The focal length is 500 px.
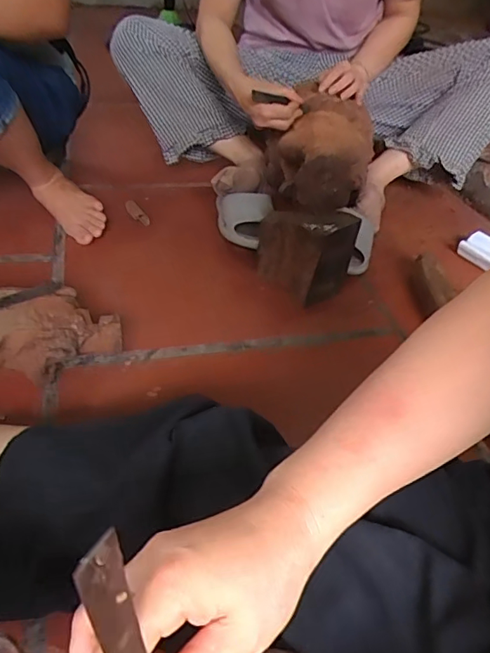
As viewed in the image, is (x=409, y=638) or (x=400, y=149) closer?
(x=409, y=638)

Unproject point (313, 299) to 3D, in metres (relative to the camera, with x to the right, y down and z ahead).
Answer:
(0.111, -0.044, 0.810)

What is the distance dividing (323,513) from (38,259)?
72.8 centimetres

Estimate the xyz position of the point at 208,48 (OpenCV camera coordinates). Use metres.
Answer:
(-0.073, -0.558, 1.005)

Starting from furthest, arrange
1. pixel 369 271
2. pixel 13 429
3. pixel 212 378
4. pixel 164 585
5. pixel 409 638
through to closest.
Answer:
1. pixel 369 271
2. pixel 212 378
3. pixel 13 429
4. pixel 409 638
5. pixel 164 585

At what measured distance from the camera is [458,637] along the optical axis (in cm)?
29.4

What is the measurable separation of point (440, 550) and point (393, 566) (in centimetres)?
3.2

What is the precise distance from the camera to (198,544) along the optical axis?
0.243 metres

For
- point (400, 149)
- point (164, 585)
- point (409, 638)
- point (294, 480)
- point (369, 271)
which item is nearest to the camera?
point (164, 585)

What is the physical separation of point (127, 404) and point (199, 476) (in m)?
0.266

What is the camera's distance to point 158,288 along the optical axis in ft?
2.680

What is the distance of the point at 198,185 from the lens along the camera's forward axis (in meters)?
1.104

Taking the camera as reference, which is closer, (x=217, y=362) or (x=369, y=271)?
(x=217, y=362)

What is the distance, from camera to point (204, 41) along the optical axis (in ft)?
3.256

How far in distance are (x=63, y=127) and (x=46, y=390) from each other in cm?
54.3

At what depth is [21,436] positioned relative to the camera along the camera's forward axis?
483mm

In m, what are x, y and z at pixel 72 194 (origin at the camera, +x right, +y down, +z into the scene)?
(-0.310, -0.236, 0.899)

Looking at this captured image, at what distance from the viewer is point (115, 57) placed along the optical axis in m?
0.959

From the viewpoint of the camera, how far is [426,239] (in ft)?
3.381

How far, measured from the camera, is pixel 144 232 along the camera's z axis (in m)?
0.915

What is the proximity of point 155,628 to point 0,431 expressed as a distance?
0.348 meters
